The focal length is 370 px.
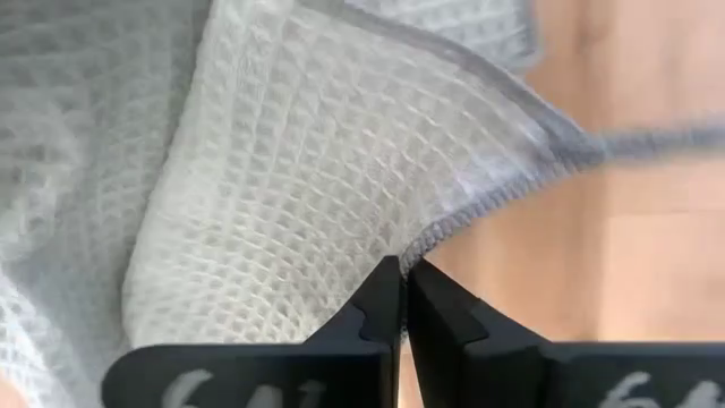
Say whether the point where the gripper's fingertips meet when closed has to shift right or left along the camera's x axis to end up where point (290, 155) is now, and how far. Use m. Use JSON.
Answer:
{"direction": "left", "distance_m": 0.039}

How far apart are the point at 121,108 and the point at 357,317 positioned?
5.16 inches

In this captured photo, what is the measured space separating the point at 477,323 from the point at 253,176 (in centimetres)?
10.9

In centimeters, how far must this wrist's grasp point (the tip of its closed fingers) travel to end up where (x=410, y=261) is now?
1.0

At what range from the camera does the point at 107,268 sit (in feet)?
0.541

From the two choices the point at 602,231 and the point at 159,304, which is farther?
the point at 159,304

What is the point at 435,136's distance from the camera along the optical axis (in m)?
0.124

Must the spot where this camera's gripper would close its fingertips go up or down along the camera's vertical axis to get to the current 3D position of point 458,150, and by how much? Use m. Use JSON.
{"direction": "up", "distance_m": 0.038}

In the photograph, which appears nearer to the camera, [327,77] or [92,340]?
[327,77]

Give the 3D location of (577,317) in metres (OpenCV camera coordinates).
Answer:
(0.082, 0.043, 0.141)

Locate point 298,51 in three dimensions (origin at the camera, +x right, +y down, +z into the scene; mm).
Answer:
(-24, -54, 127)

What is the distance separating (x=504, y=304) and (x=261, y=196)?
0.349 feet

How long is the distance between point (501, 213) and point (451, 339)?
0.086 m

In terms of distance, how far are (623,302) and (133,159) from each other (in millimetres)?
201

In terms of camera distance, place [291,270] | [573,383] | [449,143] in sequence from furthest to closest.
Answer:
[291,270], [449,143], [573,383]

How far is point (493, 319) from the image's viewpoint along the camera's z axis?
6.7 cm

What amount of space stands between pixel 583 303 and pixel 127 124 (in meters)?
0.191

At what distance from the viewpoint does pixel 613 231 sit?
0.431ft

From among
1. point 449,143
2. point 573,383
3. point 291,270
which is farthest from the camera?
point 291,270

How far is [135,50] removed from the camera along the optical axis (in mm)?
131

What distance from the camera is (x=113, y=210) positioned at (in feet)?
0.512

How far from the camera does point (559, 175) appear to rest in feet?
0.425

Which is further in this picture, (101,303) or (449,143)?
(101,303)

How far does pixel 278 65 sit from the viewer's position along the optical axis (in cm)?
13.0

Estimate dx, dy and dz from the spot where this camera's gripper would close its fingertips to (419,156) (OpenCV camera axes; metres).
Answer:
(0.009, -0.037, 0.018)

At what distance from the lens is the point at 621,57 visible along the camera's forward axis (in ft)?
0.391

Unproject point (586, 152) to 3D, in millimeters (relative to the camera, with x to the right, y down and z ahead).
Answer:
(76, -19, 126)
